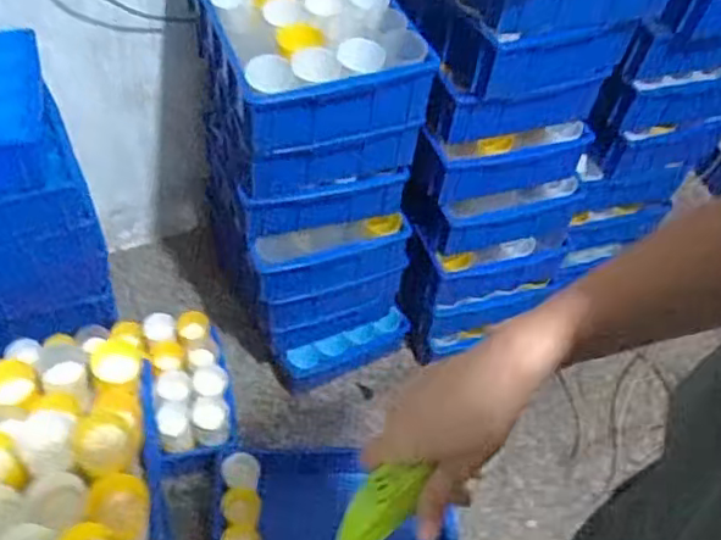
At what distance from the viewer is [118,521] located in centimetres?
79.4

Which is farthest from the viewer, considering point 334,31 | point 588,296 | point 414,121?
point 414,121

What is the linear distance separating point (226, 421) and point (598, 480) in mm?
715

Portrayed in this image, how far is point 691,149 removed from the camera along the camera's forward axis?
158.6 centimetres

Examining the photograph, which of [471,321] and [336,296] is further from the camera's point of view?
[471,321]

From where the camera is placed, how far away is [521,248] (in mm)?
1384

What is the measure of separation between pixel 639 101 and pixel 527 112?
33.6cm

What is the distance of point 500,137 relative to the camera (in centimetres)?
121.4

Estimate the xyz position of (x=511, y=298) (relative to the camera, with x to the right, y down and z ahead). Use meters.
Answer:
(0.279, 0.051, 1.438)

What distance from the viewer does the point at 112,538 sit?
72.3 cm

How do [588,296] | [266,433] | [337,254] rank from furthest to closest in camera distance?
[266,433], [337,254], [588,296]

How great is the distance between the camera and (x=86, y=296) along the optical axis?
1.274 meters

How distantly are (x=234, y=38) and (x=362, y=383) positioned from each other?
76.0cm

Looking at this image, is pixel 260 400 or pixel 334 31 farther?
pixel 260 400

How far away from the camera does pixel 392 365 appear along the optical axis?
1504 millimetres

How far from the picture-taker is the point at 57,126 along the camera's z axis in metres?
1.105

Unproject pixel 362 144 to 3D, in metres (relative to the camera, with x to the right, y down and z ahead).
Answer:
(0.000, -0.185, 1.069)

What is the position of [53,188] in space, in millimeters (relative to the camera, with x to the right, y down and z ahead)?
(-463, -123, 1048)

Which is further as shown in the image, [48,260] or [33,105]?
[48,260]

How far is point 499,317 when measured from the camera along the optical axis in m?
1.476

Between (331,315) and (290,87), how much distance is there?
1.746 ft

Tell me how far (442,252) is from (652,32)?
502 mm

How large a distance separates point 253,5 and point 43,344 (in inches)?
27.75
